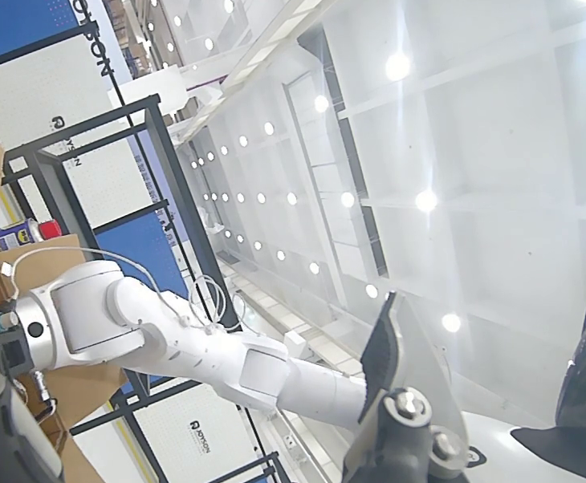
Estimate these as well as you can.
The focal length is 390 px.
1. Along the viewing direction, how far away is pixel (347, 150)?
22.7 feet
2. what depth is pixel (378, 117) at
20.9 feet
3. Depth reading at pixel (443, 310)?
20.4 feet
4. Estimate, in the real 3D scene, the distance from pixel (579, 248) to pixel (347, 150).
11.3 feet
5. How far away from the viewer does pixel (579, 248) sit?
15.4 feet
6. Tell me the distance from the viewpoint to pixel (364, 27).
19.8 feet
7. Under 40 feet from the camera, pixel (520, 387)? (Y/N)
Y
